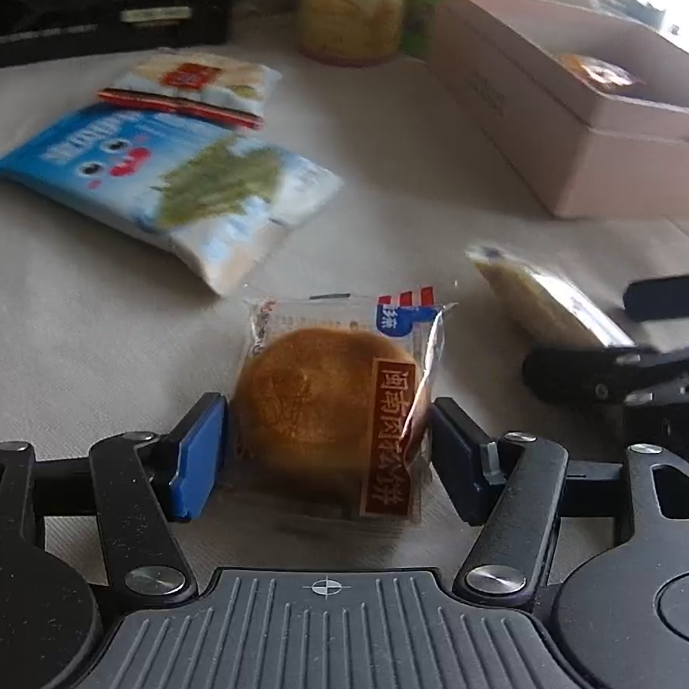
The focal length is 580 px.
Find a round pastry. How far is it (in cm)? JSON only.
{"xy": [303, 399], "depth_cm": 14.1}
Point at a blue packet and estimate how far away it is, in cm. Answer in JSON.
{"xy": [208, 194], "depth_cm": 23.0}
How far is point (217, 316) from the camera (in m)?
0.201
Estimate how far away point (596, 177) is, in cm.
26.2
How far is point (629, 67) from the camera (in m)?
0.432
